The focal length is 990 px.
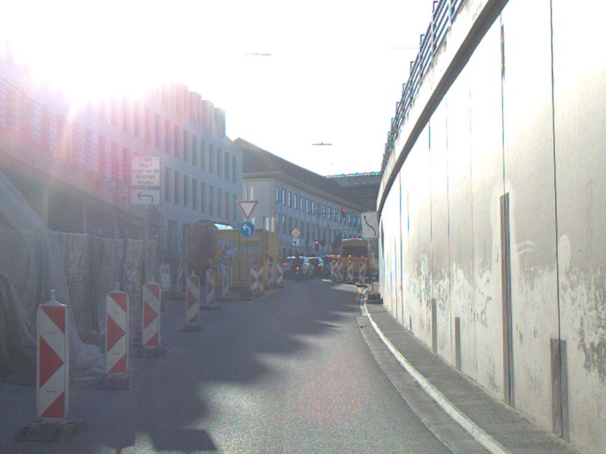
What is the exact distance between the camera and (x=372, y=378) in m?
13.9

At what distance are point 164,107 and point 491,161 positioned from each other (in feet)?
229

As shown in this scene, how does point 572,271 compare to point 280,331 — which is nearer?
point 572,271

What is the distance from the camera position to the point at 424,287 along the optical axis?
18.1 m

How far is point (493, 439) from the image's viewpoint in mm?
8853

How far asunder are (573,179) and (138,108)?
2673 inches

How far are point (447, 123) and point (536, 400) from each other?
20.1 ft

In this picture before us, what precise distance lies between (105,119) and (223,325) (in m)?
45.7

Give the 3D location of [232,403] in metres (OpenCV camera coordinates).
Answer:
(-0.81, 1.94, 11.31)

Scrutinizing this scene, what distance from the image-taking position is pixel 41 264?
15594 millimetres

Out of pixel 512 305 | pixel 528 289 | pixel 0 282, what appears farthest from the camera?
pixel 0 282

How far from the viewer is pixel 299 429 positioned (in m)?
9.73

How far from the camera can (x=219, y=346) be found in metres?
18.3

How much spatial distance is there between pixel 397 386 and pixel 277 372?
7.01 feet

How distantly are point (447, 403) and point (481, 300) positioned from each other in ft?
5.32

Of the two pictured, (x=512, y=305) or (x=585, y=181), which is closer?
(x=585, y=181)

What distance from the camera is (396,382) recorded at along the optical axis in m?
13.5

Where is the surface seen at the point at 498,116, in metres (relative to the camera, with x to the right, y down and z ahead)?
(2.19, -1.17, 11.20)

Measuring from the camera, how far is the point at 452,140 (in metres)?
14.6

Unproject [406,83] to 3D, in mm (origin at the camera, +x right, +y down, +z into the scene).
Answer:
(2347, -3107, 22753)

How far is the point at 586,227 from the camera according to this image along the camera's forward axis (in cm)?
801

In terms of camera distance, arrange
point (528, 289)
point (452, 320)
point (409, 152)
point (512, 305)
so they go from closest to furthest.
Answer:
1. point (528, 289)
2. point (512, 305)
3. point (452, 320)
4. point (409, 152)

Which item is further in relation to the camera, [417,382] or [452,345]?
[452,345]
